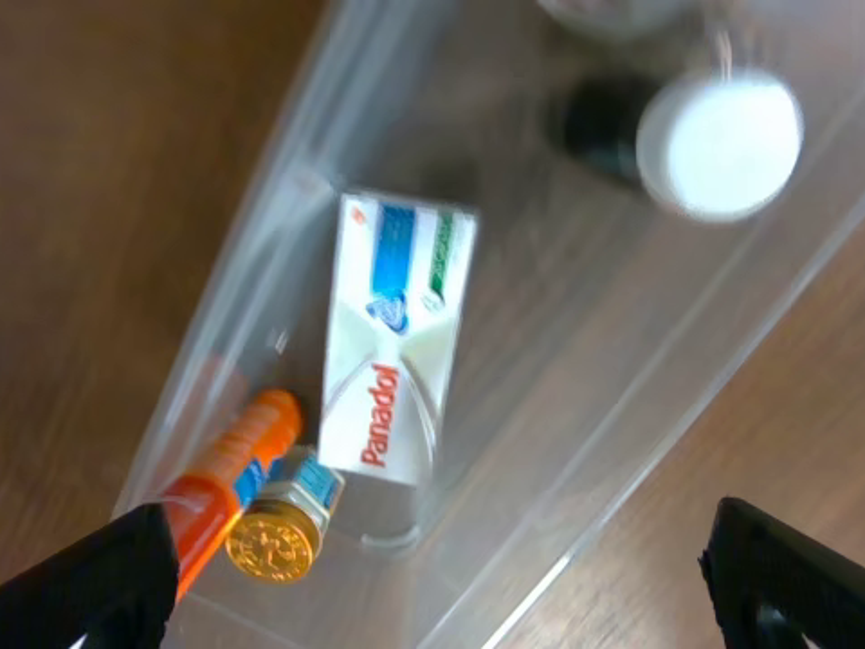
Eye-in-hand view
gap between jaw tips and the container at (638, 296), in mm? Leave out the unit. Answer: 183
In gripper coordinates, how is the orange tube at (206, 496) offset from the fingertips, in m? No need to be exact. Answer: left 0.08, down 0.07, forward 0.08
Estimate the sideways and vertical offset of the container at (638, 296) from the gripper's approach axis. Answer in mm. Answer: right 83, down 27
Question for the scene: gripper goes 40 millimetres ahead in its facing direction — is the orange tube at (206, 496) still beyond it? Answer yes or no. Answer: Yes
